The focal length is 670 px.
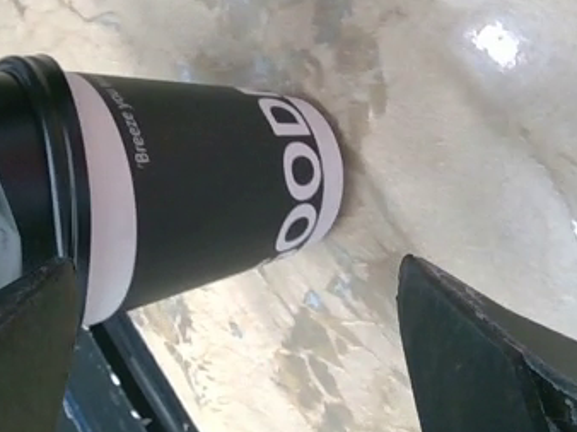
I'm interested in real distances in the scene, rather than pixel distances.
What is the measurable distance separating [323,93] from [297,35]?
0.03 metres

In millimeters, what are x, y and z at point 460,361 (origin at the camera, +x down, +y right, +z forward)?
(23, 27, 110)

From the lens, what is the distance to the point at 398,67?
0.23 metres

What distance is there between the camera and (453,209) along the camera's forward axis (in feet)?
0.75

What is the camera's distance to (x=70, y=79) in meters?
0.18

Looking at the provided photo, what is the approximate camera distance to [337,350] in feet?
0.91

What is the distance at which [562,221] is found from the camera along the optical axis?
0.677 feet

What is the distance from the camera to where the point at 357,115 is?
0.25 m

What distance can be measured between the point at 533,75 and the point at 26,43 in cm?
30.2

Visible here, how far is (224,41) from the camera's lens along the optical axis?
282 millimetres

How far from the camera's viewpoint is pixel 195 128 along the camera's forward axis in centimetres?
19.9

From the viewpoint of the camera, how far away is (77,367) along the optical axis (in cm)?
42.1

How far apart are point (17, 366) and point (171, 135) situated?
0.10 metres

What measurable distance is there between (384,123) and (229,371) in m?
0.15

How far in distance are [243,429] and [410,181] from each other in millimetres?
162

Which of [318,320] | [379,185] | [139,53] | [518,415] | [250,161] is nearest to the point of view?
[518,415]

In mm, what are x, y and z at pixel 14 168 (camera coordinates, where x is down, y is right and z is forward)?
(-12, -69, 163)

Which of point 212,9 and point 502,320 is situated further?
point 212,9

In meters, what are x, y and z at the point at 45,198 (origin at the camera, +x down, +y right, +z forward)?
(-0.004, -0.061, 0.165)

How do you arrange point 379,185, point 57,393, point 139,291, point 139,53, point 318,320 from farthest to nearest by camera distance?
point 139,53
point 318,320
point 379,185
point 139,291
point 57,393

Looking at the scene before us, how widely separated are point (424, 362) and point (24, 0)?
34.4cm

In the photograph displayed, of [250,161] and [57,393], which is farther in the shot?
[250,161]

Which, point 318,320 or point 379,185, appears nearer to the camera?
point 379,185
